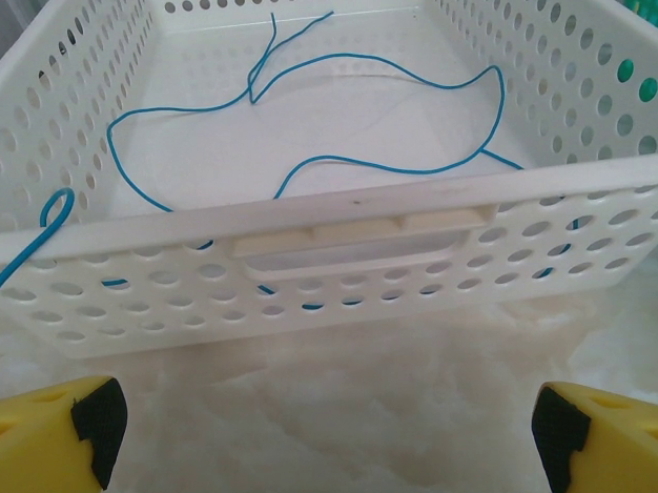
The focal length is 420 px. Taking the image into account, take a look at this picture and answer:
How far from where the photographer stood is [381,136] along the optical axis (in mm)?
251

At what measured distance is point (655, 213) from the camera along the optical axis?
5.30 inches

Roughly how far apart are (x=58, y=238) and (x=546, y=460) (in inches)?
4.91

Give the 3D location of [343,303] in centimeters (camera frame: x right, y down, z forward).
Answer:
(0.5, 2.1, 15.1)

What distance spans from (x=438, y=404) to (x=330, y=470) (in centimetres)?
4.5

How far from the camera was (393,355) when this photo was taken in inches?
6.46

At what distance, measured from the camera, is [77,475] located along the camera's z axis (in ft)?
0.258

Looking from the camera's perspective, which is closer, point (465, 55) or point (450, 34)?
point (465, 55)

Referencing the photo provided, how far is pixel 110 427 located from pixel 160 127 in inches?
8.77

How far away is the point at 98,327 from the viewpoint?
5.61 inches

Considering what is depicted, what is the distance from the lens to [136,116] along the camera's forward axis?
27.4 cm

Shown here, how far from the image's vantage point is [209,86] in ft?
0.984

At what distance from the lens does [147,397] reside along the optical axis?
15.6cm

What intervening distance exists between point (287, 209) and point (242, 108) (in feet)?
0.658

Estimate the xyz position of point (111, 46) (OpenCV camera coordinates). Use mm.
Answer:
(-137, -126, 257)

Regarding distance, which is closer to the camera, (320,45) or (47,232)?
(47,232)

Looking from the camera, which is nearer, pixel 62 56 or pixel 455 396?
pixel 455 396

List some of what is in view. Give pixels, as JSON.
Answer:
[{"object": "single blue cable", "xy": [363, 162]}]
